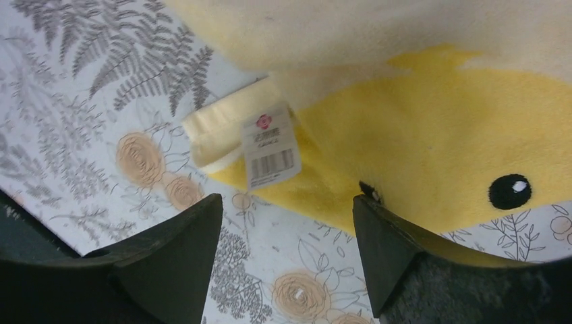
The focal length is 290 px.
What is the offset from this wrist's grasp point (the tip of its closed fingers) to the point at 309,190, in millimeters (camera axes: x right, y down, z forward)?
(13, -3, 21)

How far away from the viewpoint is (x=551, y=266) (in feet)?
0.133

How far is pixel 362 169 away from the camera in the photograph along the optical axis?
15.2cm

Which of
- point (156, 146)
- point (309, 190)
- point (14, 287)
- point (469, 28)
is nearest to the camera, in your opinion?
point (14, 287)

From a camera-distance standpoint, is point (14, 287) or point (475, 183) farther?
point (475, 183)

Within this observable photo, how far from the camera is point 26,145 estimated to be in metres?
0.230

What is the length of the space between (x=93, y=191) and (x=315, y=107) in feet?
0.608

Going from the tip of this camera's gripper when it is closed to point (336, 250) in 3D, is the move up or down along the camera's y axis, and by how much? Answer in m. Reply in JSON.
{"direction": "down", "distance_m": 0.036}

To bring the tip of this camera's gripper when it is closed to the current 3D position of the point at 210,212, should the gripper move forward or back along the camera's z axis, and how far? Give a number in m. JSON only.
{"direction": "back", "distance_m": 0.023}

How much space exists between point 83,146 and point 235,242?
0.441 feet

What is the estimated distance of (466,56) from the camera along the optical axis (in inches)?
5.28

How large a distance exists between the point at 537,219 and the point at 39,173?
0.342m

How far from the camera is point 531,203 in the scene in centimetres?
14.0

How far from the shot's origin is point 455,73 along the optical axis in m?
0.135

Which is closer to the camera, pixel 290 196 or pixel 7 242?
pixel 290 196

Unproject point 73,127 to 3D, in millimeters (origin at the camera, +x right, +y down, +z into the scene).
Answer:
(-159, -28, 214)

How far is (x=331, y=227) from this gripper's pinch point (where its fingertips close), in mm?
46

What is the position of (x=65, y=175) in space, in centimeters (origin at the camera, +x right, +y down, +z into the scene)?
(-17.6, 0.8, 22.8)

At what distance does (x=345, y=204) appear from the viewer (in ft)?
0.544

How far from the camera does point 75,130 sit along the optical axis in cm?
21.4

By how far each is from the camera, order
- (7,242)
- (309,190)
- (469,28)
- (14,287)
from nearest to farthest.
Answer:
1. (14,287)
2. (469,28)
3. (309,190)
4. (7,242)

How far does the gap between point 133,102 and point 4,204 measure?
0.175m

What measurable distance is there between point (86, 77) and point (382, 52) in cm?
19.4

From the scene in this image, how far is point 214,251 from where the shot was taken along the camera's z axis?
13.5 cm

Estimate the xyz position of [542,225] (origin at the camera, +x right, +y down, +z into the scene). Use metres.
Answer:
(0.131, 0.031, 0.149)

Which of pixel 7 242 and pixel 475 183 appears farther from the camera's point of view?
pixel 7 242

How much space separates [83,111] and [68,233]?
10.9 cm
